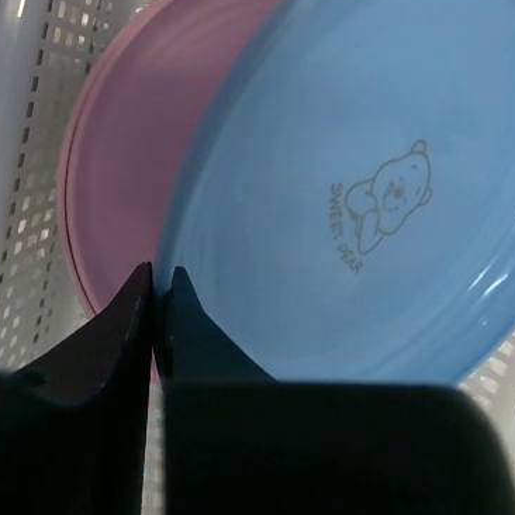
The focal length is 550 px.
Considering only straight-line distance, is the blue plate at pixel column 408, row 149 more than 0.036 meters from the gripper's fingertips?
Yes.

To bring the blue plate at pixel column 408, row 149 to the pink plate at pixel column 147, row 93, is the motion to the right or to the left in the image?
Left.

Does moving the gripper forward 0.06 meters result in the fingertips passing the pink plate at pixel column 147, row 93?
No.

